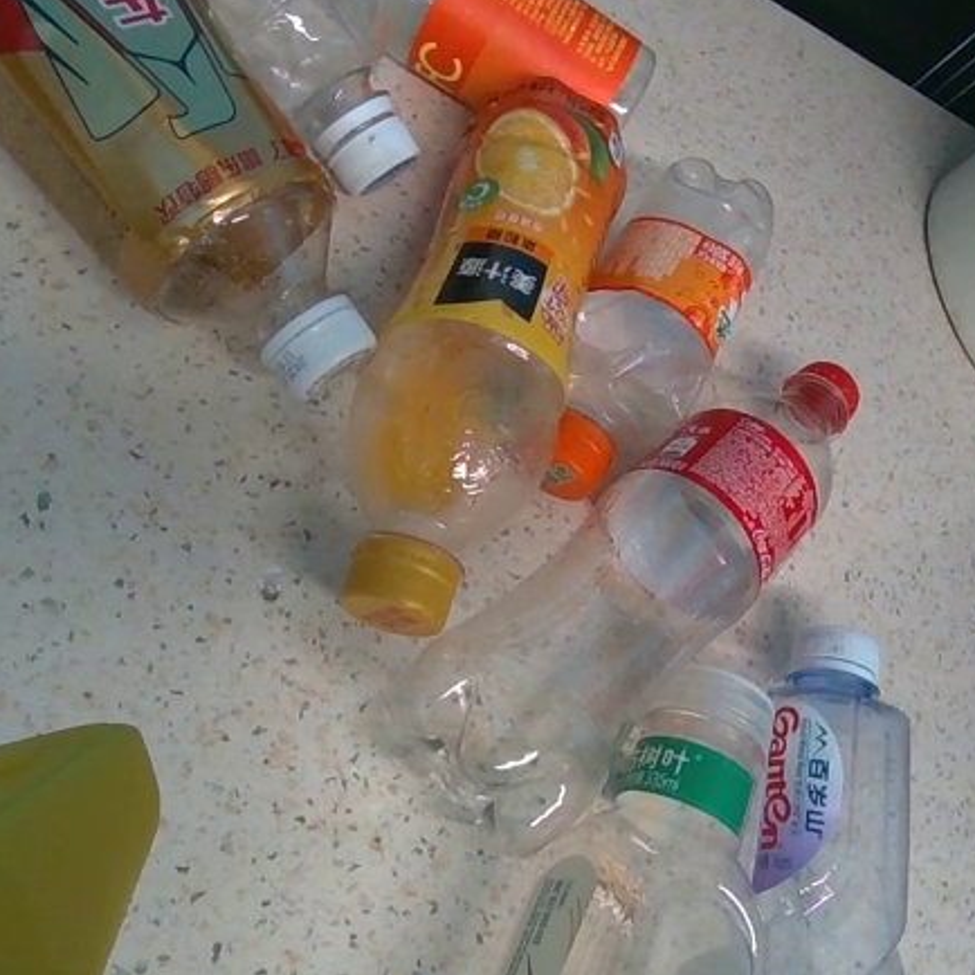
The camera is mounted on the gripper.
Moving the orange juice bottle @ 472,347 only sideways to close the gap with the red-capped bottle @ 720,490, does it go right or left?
Right.
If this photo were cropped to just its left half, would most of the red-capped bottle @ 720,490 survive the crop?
No.
